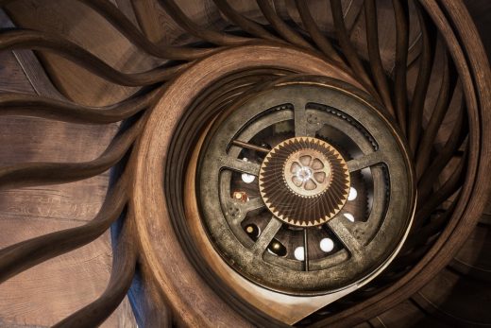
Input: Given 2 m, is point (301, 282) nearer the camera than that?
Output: No
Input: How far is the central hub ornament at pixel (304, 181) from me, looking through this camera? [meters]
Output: It's roughly 3.6 m from the lens.
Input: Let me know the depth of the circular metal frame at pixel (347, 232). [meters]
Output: Roughly 3.5 m from the viewpoint.
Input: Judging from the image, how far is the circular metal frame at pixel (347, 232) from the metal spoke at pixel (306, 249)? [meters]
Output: roughly 0.2 m
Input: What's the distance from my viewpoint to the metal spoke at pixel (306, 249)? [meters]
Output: It's 3.5 m away.
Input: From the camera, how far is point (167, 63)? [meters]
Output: About 3.4 m from the camera.
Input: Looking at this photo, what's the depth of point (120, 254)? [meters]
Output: That's 3.0 m.
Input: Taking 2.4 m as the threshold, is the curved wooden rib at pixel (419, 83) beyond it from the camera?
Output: Yes
